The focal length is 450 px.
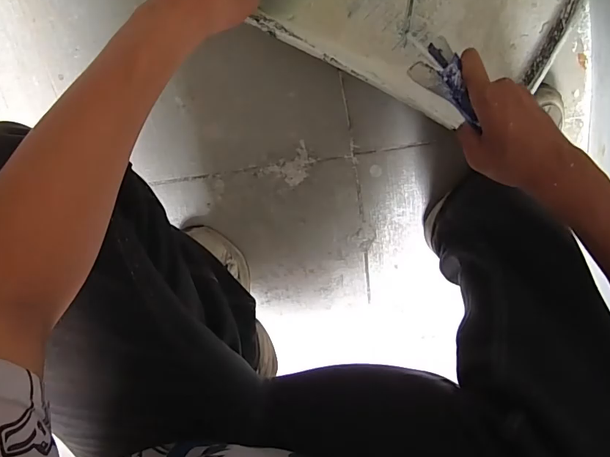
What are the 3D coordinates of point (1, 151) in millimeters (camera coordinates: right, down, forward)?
(-212, -48, 262)

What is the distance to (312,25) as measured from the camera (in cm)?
48.3

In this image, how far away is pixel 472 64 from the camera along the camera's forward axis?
36.0 centimetres

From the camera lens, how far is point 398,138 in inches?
22.79

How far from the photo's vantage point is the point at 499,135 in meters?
0.346

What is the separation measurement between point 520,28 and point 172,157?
491 millimetres

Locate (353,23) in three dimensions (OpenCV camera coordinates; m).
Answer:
(0.061, -0.225, 0.467)

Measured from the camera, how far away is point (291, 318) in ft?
2.583

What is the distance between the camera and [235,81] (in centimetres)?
53.8

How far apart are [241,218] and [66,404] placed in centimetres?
39.8

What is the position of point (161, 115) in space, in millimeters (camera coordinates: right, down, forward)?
(-190, -150, 566)

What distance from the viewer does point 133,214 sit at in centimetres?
33.4

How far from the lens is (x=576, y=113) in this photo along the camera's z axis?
0.549m

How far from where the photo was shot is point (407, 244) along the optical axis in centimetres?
68.1
